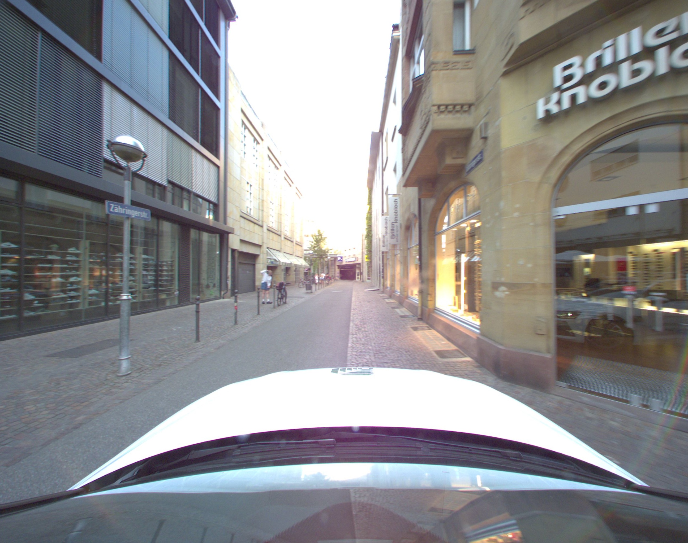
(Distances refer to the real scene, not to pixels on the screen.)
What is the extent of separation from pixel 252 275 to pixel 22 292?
1505 cm

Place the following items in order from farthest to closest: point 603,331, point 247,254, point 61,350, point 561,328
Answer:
1. point 247,254
2. point 561,328
3. point 603,331
4. point 61,350

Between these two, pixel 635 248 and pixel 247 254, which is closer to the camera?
pixel 635 248

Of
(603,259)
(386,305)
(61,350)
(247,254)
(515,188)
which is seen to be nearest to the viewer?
(515,188)

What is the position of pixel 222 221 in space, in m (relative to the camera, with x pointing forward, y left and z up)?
(14.63, 7.17, 2.73)

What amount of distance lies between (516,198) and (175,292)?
41.7 ft

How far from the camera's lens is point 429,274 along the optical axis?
7413 millimetres

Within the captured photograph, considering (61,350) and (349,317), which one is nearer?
(61,350)

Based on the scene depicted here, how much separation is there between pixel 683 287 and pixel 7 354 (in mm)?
10272

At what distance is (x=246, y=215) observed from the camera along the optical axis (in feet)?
61.9

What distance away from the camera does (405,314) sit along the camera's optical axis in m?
8.93

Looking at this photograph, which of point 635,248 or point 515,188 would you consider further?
point 635,248

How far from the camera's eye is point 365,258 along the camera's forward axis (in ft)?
120

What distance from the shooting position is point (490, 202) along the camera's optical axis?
153 inches

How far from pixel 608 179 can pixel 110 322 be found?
42.3ft

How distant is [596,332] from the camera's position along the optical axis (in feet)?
22.8

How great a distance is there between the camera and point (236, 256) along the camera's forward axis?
17.2m

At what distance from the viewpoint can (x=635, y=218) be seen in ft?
24.0

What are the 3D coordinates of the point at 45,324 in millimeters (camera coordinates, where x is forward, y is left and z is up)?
(7861, 9267, -1645)

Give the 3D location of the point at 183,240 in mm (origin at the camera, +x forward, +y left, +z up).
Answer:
(11725, 7550, 1316)

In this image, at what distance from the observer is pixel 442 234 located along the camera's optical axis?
744 cm

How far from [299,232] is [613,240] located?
1293 inches

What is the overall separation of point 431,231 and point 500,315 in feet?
13.6
